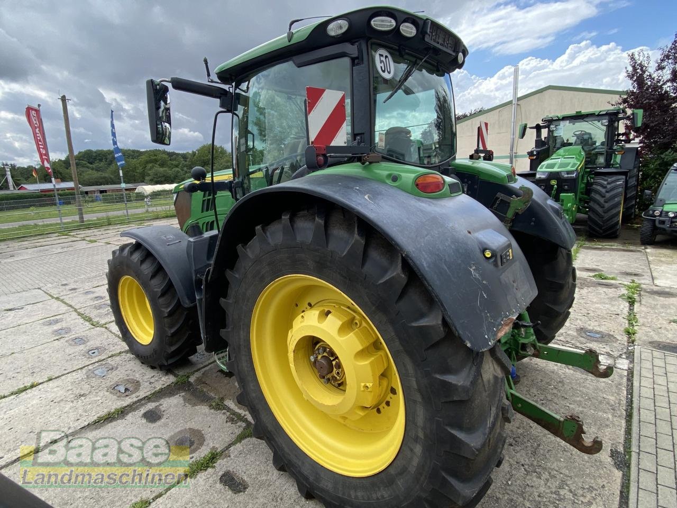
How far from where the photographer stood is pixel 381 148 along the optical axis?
1995 mm

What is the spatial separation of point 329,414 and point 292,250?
31.6 inches

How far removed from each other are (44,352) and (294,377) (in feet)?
9.95

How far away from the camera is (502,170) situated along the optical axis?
2797mm

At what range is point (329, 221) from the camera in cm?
153

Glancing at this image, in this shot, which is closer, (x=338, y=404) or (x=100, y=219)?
(x=338, y=404)

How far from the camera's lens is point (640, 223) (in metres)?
9.62

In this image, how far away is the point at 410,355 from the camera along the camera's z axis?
132cm

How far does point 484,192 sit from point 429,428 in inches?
75.0

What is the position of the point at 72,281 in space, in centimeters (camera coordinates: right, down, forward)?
(-426, 45, 591)

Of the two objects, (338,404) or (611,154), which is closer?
(338,404)

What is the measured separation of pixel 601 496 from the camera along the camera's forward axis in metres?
1.80

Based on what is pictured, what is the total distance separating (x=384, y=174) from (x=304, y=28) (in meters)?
1.03

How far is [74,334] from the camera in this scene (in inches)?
152

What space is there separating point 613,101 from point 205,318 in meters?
20.6

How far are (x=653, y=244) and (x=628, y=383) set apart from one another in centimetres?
617

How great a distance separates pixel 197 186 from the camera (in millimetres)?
2807

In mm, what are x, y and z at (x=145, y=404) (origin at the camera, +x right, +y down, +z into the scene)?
(-1369, 1065, 2609)

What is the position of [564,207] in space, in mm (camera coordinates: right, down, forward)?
(4640, -950, 7562)

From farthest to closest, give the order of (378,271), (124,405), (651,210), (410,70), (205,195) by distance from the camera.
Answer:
(651,210) > (205,195) > (124,405) > (410,70) > (378,271)

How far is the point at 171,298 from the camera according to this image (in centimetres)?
271

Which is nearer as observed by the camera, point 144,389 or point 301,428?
point 301,428

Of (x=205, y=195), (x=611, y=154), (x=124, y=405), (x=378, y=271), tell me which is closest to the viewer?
(x=378, y=271)
